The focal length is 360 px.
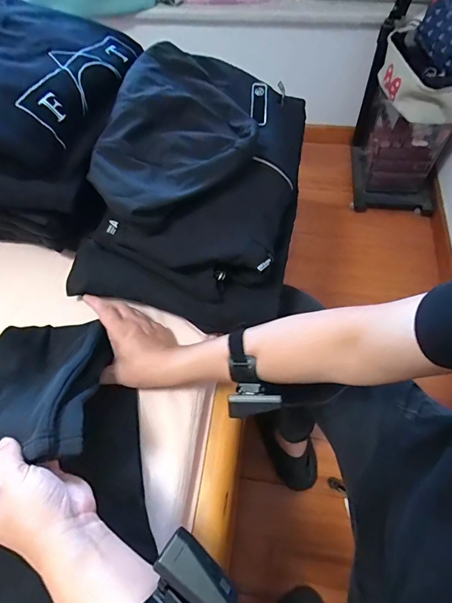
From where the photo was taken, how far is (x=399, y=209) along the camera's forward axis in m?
1.42

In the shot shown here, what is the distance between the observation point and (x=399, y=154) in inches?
49.59

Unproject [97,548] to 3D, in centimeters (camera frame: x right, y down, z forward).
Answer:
(-10.6, 20.4, 30.0)

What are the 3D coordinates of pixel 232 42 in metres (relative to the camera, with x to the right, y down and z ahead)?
(0.025, -0.992, 1.393)

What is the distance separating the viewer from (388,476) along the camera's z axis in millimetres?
489

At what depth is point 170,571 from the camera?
0.936ft

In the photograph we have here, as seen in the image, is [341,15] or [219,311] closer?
[219,311]

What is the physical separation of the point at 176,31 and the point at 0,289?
1.18 meters

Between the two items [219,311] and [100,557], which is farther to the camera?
[219,311]

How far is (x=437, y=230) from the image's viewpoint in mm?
1359

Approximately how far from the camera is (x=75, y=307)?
59.8cm

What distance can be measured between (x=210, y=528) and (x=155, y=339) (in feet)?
0.84

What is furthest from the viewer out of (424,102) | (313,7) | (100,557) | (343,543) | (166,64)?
(313,7)

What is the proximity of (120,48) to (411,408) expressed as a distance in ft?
2.45

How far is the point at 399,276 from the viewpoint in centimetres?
123.5

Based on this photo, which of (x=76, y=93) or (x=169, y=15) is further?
(x=169, y=15)

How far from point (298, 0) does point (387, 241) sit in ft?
2.87

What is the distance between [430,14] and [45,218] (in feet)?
3.81

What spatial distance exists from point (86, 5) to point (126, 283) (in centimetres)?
127.7

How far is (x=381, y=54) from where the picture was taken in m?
1.12

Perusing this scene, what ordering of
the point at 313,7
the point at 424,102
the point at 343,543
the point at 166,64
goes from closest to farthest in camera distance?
the point at 166,64 < the point at 343,543 < the point at 424,102 < the point at 313,7

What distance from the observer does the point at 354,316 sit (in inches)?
15.58

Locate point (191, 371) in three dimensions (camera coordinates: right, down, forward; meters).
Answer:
(-0.045, 0.089, 0.465)
